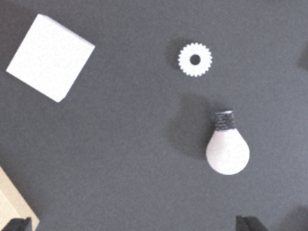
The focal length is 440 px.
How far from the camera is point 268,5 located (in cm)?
38.2

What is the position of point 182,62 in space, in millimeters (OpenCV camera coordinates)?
(24, -45, 378)

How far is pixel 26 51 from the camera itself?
34.6 centimetres

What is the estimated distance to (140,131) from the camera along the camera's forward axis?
39.6 cm

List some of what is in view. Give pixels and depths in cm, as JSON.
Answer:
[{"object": "bulb", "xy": [227, 145], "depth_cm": 36.9}, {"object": "gear", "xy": [202, 61], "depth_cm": 37.9}, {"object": "block", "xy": [50, 58], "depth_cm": 34.8}]

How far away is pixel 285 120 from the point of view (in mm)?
400

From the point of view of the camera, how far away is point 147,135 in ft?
1.303

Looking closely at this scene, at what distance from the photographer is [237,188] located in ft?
1.345

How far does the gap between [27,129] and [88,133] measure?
0.056 meters

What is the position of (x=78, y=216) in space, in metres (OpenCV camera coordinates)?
(-0.071, 0.095, 0.408)

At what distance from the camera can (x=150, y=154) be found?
0.401 metres

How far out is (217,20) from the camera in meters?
0.382
